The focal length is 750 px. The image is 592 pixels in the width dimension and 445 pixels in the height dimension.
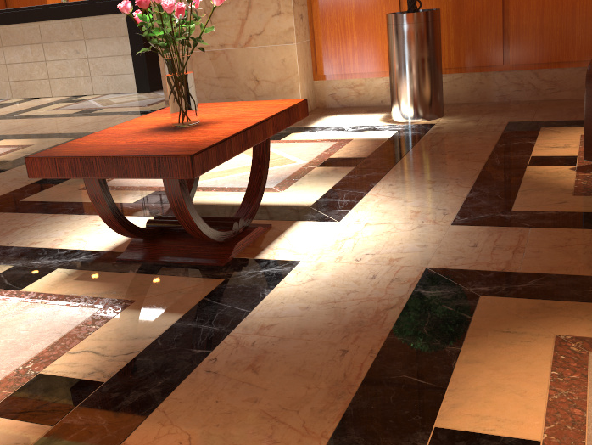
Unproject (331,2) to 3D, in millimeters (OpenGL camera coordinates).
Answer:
(294, 1841, -6312)

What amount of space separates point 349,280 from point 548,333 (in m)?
0.76

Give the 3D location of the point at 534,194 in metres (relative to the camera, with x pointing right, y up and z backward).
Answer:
(1.12, 0.13, -3.59)

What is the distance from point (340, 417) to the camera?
191 cm

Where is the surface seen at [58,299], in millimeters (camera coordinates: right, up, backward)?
(-906, -293, -2839)

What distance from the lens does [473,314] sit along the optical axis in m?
2.41

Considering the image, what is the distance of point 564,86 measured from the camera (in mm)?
5911

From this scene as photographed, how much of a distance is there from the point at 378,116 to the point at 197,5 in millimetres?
3050

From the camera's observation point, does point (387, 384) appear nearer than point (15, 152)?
Yes

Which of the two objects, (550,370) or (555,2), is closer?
(550,370)

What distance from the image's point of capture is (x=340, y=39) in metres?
6.38

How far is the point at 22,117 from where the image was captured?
315 inches

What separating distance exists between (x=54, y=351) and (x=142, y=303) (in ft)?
1.33

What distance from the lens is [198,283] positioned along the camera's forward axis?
2873mm

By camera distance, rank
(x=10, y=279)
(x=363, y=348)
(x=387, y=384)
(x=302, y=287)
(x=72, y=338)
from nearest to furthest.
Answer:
1. (x=387, y=384)
2. (x=363, y=348)
3. (x=72, y=338)
4. (x=302, y=287)
5. (x=10, y=279)

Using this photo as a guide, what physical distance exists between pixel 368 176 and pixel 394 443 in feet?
8.37

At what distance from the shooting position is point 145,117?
3.48 m

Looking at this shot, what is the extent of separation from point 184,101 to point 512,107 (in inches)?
137

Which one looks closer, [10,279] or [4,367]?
[4,367]

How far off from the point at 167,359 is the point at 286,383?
1.36 ft

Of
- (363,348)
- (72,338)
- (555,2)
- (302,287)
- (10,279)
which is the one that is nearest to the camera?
(363,348)

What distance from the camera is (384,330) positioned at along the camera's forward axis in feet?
7.71

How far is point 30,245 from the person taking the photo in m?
3.54
